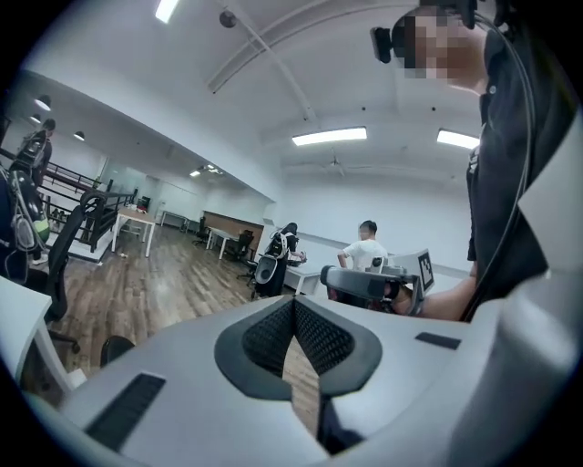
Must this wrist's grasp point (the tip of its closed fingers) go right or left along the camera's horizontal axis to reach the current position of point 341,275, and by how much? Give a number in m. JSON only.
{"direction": "right", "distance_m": 0.055}

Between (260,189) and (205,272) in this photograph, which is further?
(260,189)

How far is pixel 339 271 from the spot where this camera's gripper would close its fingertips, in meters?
0.08

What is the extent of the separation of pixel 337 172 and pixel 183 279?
4035mm

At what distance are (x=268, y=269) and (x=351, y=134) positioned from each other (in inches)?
94.10

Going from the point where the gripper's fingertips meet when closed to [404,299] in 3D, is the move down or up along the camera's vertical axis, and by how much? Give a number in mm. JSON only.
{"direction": "down", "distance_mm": 57}

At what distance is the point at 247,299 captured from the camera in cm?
221.7

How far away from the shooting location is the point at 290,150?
3.18 meters

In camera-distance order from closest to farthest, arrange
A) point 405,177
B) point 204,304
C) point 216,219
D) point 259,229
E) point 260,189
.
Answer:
point 204,304
point 405,177
point 260,189
point 259,229
point 216,219

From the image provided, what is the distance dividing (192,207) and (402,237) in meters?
7.58

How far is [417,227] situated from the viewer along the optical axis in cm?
211.3

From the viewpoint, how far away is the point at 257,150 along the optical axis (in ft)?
9.94

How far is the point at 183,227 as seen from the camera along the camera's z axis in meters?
5.38

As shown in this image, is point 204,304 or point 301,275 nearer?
point 204,304

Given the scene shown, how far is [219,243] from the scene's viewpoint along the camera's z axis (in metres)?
5.31

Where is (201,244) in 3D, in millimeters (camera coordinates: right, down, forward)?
(-3546, 648, 4870)

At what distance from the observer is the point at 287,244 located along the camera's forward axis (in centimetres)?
223.9

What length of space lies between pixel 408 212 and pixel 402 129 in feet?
5.10

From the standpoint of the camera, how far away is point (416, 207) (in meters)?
2.16

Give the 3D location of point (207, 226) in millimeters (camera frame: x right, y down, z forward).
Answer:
(-3826, -90, 5694)

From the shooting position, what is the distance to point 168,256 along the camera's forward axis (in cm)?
256.9

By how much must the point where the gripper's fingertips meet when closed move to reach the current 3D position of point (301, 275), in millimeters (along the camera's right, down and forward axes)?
(161, 750, 2140)

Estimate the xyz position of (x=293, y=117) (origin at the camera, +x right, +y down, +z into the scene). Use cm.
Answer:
(5.3, -216.7, 223.6)

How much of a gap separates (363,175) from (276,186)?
230.5 centimetres

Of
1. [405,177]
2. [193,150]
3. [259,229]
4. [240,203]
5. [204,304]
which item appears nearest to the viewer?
[204,304]

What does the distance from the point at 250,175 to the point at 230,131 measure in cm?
107.1

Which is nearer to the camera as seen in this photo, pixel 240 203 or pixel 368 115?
pixel 368 115
